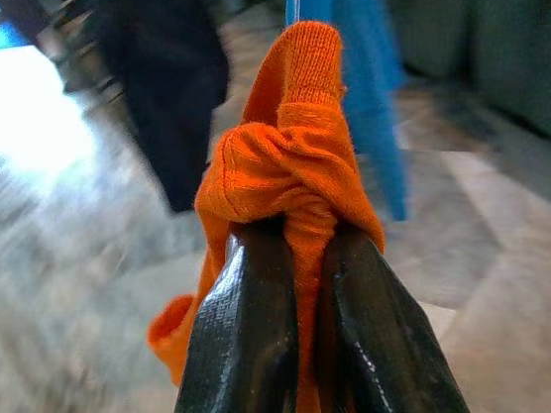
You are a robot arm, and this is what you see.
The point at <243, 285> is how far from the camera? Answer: Approx. 0.063m
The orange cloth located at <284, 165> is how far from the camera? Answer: Approx. 0.072m
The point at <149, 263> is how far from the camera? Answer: Approx. 1.062m
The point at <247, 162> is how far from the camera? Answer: Approx. 0.075m
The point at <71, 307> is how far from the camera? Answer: Approx. 1.028m
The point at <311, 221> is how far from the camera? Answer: Approx. 0.074m
